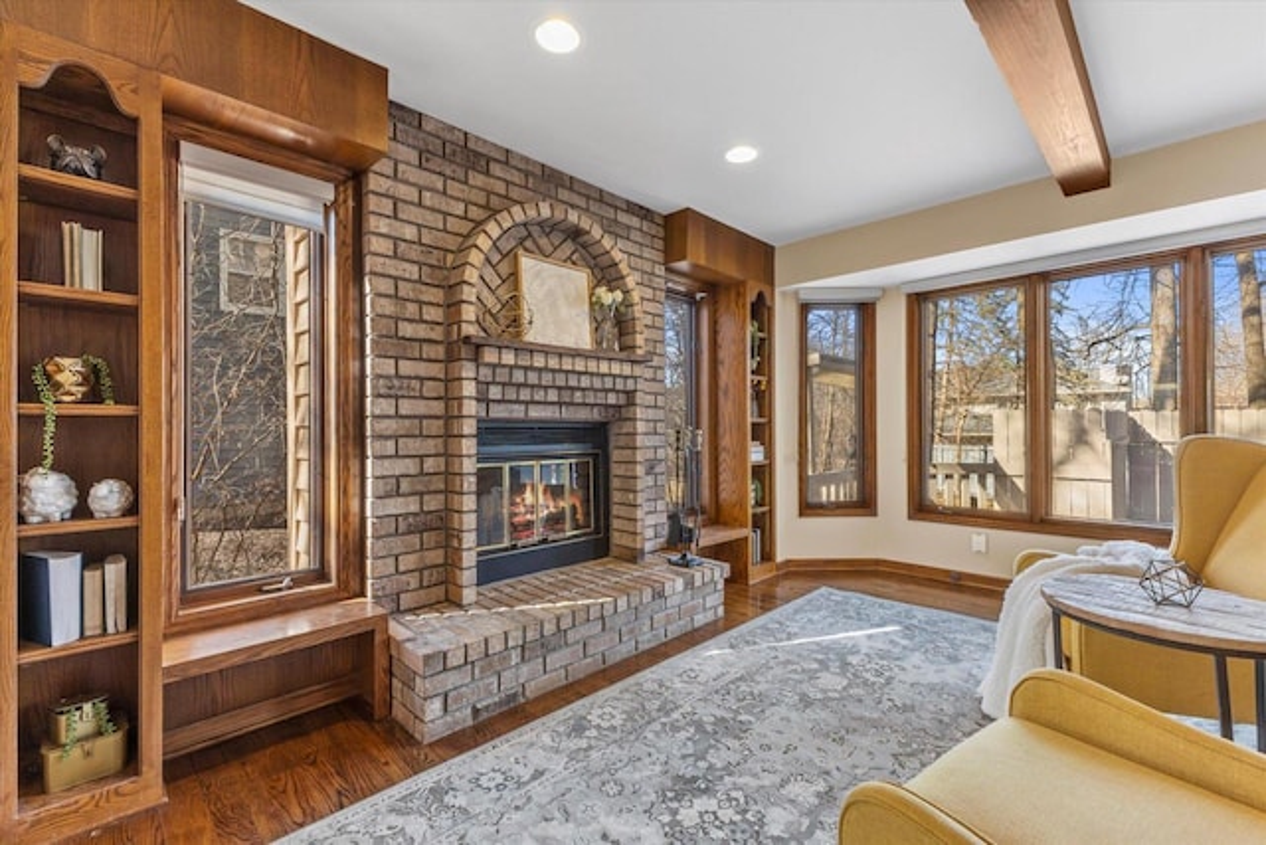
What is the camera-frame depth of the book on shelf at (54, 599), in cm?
172.0
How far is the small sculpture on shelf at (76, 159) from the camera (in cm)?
181.1
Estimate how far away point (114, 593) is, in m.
1.809
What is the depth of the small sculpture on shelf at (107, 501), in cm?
180.7
